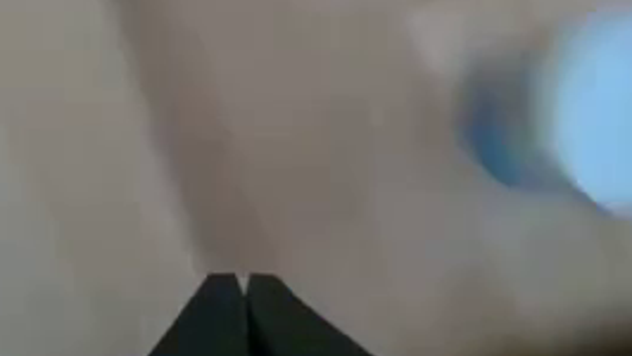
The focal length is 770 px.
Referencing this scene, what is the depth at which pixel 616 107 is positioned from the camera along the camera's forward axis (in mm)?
265

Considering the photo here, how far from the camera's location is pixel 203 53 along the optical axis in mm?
351

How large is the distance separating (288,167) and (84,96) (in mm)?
164

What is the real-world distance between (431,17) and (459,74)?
0.028 meters

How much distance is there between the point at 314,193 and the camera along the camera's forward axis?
0.360 m

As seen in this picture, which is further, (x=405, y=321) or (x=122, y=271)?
(x=405, y=321)

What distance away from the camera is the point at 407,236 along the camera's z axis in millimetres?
364

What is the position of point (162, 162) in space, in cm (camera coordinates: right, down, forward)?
(-4.1, -0.4, 20.6)

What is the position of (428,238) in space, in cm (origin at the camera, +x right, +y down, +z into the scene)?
(4.9, 2.7, 36.5)

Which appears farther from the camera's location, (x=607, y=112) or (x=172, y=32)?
(x=172, y=32)

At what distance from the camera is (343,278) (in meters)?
0.364

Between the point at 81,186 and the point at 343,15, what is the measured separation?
0.183 metres

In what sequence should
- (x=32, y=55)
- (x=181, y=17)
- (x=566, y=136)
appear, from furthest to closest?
(x=181, y=17), (x=566, y=136), (x=32, y=55)

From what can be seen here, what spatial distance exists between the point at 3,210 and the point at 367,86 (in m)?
0.194

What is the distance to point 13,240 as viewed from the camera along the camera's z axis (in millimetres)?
203

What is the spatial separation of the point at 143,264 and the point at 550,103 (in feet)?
0.464

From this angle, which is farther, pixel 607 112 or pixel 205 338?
pixel 607 112

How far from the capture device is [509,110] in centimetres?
31.3

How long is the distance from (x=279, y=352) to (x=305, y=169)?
0.911 feet

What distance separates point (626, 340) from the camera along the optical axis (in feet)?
1.227

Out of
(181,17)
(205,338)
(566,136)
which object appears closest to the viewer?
(205,338)

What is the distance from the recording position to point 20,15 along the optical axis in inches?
7.83

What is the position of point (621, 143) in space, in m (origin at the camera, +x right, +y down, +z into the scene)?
(0.094, -0.011, 0.265)
